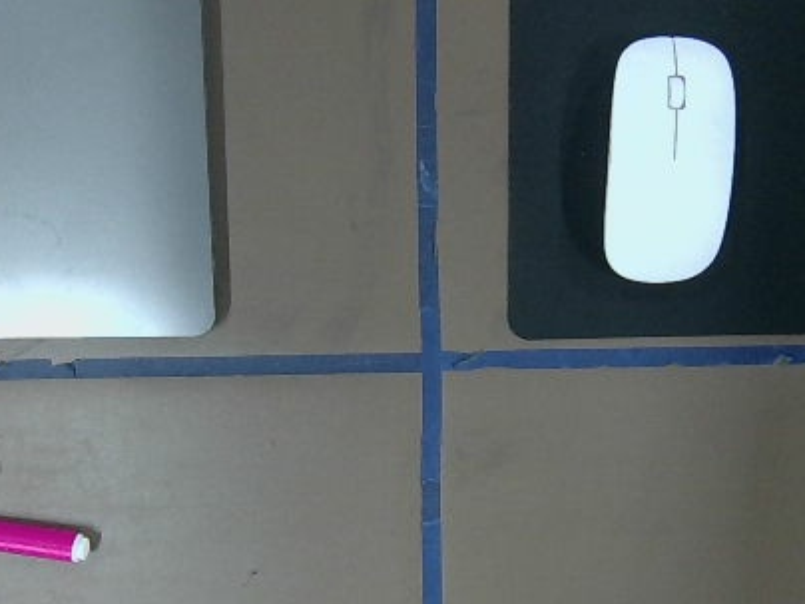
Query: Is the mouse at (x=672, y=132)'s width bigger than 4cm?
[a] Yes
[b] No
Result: a
